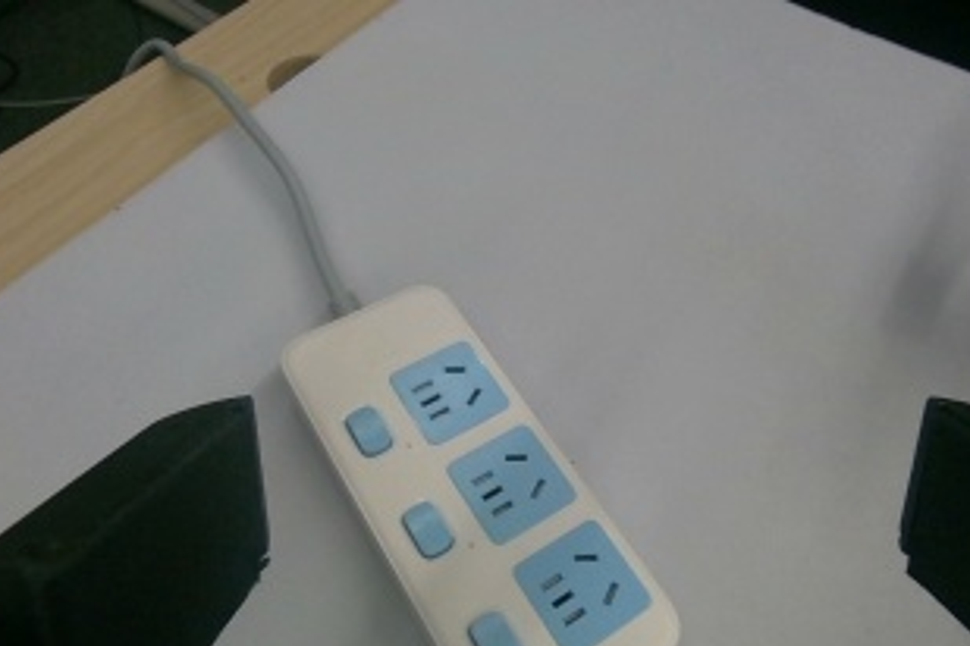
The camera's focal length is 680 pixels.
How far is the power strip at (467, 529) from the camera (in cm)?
23.0
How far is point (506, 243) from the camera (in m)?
0.328
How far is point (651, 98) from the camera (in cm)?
39.3
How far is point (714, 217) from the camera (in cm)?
35.0
